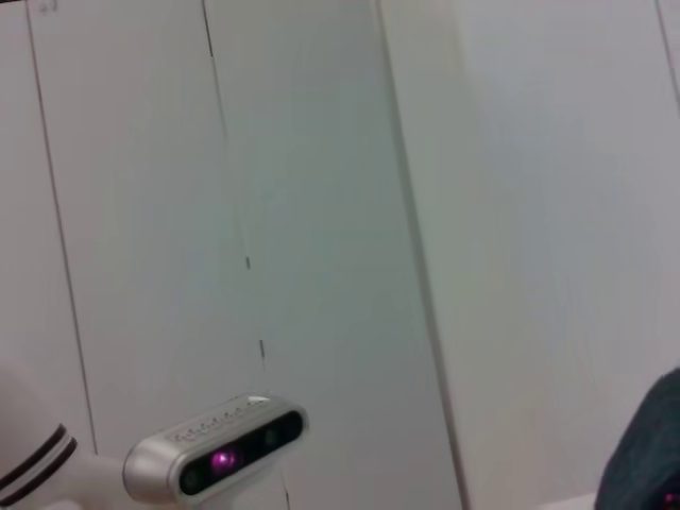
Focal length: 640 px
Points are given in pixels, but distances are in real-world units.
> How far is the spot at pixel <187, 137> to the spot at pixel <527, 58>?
approximately 2.4 ft
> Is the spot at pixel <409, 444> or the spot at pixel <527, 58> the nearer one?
the spot at pixel <527, 58>
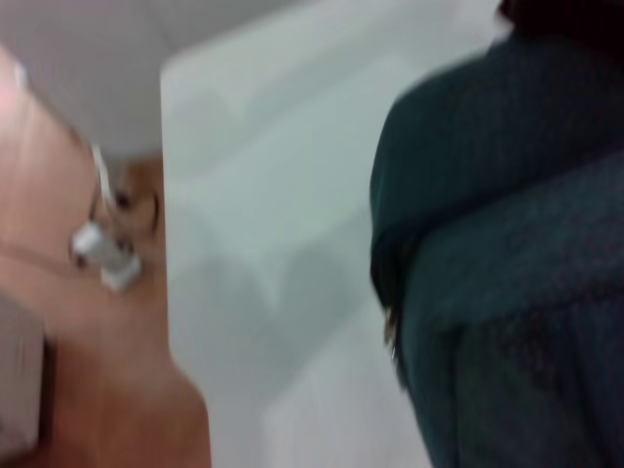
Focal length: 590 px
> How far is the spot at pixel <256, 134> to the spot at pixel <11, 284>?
approximately 4.7 ft
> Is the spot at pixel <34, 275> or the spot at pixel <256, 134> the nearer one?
the spot at pixel <256, 134>
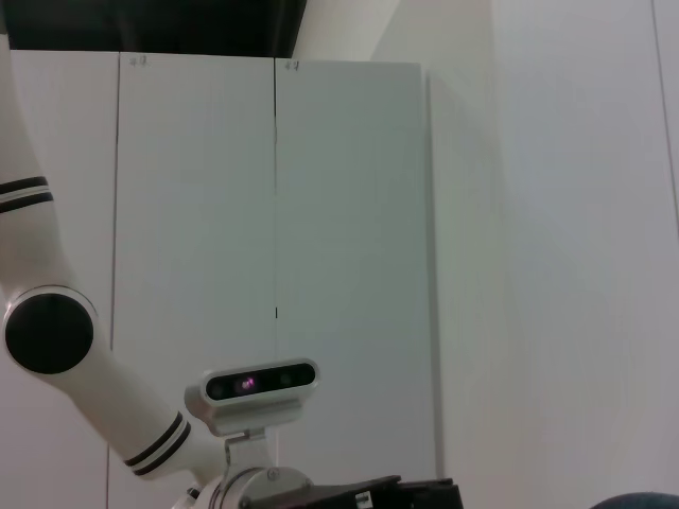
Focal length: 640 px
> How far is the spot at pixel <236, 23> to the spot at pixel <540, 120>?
approximately 10.2 ft
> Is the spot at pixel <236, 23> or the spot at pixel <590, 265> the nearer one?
the spot at pixel <590, 265>
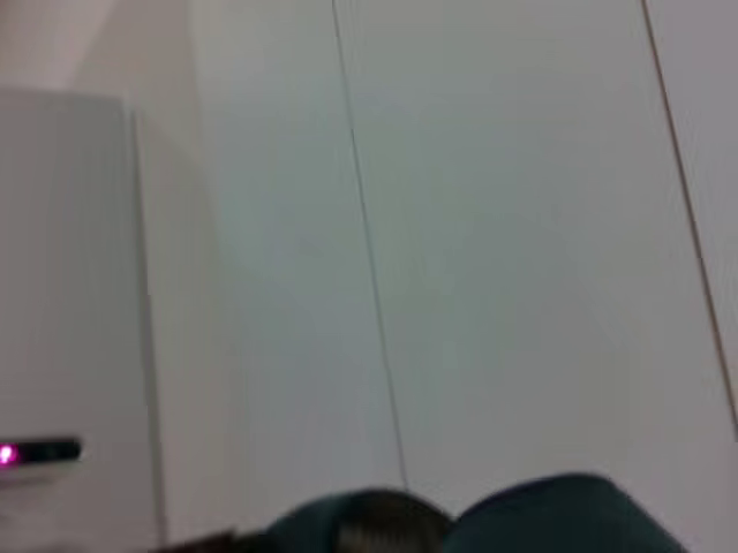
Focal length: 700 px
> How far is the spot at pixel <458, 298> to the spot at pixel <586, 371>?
approximately 0.5 ft
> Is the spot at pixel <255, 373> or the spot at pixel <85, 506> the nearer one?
the spot at pixel <255, 373>
